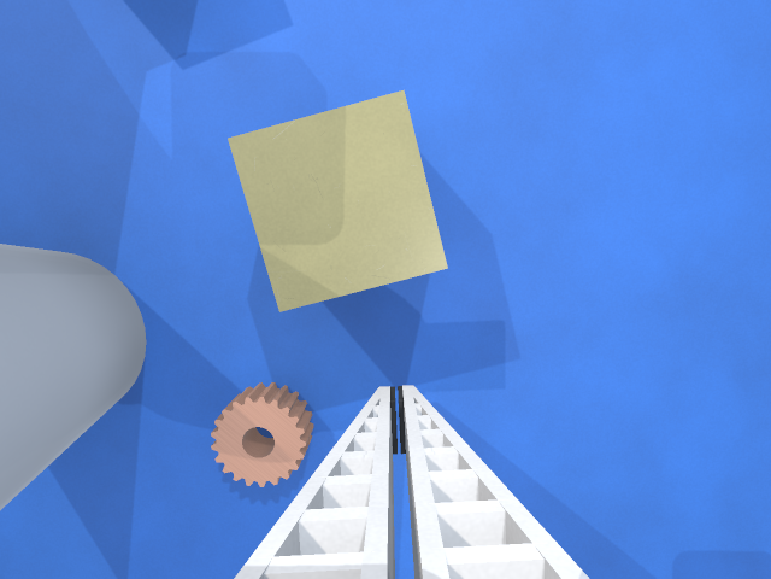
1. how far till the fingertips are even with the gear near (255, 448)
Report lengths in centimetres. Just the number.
0.6
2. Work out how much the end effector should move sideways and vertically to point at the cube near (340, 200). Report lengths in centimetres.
1.5 to the left, then 6.6 up
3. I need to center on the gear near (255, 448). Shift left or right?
left
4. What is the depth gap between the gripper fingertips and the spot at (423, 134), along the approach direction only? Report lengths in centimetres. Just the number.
1.0
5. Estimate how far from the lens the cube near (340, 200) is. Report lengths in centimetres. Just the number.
11.2
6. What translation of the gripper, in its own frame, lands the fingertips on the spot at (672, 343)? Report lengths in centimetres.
10.0 to the right, then 2.0 up, then 1.2 forward
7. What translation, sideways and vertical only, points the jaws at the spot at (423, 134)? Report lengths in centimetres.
0.9 to the right, then 9.3 up
